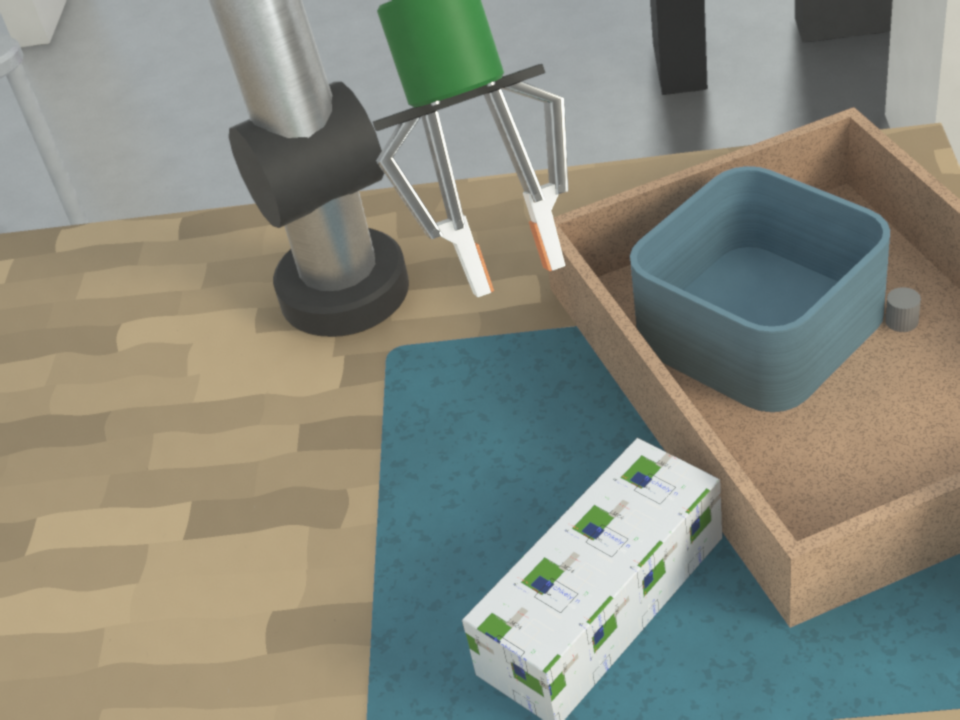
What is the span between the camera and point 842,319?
3.568ft

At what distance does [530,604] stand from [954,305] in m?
0.467

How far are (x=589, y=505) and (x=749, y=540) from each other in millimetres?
112

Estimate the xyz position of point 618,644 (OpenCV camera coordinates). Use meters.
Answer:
(0.093, 0.191, 0.952)

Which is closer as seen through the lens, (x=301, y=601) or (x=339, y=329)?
(x=301, y=601)

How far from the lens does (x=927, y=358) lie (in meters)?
1.115

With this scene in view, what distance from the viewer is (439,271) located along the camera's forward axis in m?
1.281

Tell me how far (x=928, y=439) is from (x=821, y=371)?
0.314 ft

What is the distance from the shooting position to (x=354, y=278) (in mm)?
1224

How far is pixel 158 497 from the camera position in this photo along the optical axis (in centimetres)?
112.9

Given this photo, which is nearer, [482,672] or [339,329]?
[482,672]

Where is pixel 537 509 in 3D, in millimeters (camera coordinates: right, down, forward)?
(43, 112, 1064)

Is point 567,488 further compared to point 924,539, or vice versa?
point 567,488

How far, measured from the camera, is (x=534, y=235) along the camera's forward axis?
34.02 inches

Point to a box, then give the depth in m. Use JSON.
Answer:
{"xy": [594, 580], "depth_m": 0.930}

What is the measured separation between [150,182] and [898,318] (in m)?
1.779

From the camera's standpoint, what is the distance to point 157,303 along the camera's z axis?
1.304 m

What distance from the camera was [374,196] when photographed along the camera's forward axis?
1375 millimetres
